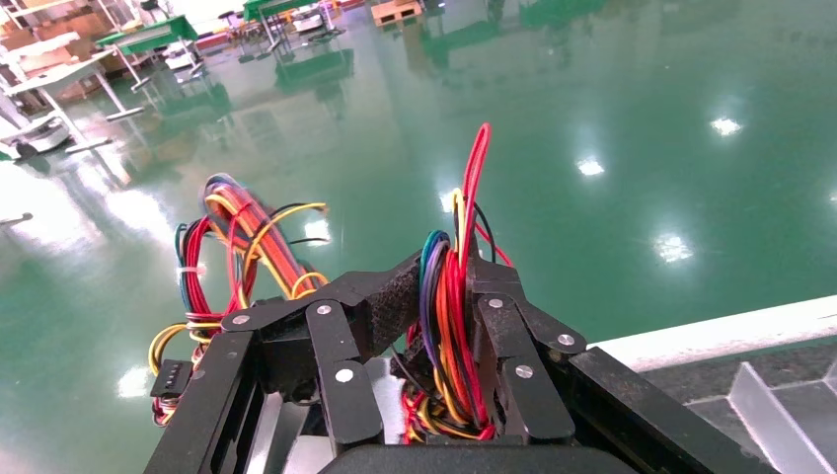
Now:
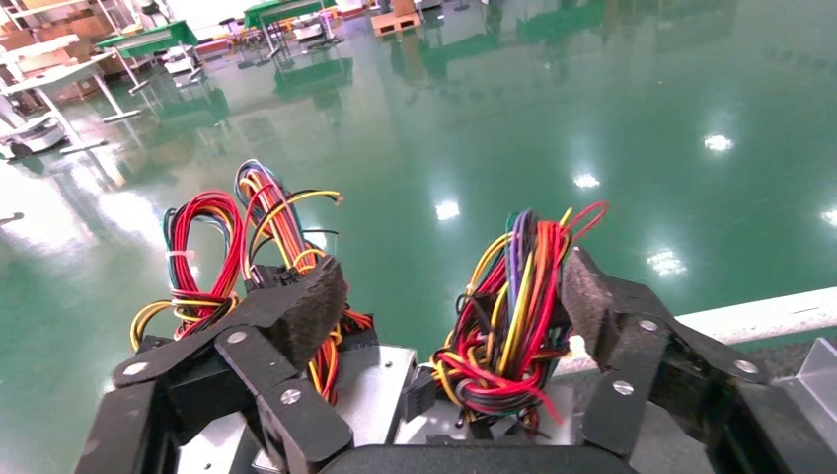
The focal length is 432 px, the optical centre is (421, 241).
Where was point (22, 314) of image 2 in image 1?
[35, 314]
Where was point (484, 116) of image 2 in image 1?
[487, 105]
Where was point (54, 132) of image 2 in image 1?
[59, 132]
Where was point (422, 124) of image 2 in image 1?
[426, 115]
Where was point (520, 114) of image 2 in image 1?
[524, 102]
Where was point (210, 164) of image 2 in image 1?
[214, 160]
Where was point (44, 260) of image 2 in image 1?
[55, 260]
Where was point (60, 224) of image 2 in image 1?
[69, 224]
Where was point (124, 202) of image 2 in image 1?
[131, 201]
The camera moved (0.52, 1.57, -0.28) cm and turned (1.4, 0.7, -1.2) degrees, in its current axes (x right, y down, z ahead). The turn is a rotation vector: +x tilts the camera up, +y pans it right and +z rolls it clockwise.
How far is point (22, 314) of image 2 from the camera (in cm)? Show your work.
Same point in image 1: (35, 314)
Lens distortion: small
With the camera's turn undone = (35, 314) rotated by (-1.4, -0.7, 1.2) degrees = (22, 317)
Parallax in y = 317 - 314 = 3 px, too small to triangulate
Depth ≈ 206.6 cm
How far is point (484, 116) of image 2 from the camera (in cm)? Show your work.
Same point in image 1: (487, 105)
Lens distortion: small
With the camera's turn undone = (487, 105) rotated by (-1.4, -0.7, 1.2) degrees = (484, 118)
Parallax in y = 118 - 116 = 2 px, too small to triangulate
Depth ≈ 274.9 cm
